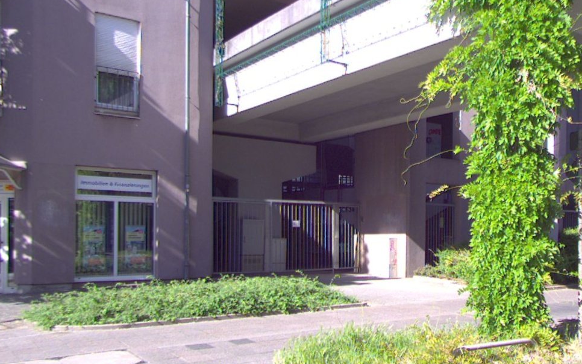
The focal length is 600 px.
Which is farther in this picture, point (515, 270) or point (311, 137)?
point (311, 137)

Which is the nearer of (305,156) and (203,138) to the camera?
(203,138)

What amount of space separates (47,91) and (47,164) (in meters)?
1.57

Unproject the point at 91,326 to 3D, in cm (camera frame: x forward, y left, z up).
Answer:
(866, 279, -197)

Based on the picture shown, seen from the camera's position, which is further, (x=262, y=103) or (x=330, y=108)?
(x=330, y=108)

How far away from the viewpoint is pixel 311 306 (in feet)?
34.4

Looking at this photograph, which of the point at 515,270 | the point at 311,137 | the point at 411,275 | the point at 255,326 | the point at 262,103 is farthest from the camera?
the point at 311,137

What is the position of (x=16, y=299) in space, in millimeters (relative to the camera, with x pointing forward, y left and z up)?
(12484, 5442, -2279)

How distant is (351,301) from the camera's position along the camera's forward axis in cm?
1098

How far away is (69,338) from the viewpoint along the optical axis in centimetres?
797

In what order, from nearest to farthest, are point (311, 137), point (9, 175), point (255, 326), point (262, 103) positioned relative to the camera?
point (255, 326) → point (9, 175) → point (262, 103) → point (311, 137)

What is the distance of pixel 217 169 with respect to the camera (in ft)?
61.1

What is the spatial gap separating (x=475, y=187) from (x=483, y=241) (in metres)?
0.72

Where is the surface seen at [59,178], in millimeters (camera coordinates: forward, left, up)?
(14215, 5162, 54)

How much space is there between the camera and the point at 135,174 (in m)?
15.7

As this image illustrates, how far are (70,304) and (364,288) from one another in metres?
6.53

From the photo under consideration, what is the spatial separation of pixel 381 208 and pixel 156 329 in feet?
35.5

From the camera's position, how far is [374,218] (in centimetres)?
1843

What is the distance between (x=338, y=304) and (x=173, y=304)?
2.97 metres

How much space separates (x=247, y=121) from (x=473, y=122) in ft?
38.5

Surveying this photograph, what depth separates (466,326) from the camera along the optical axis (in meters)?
7.63

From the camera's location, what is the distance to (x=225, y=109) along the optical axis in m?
16.6

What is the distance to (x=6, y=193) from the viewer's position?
46.5ft
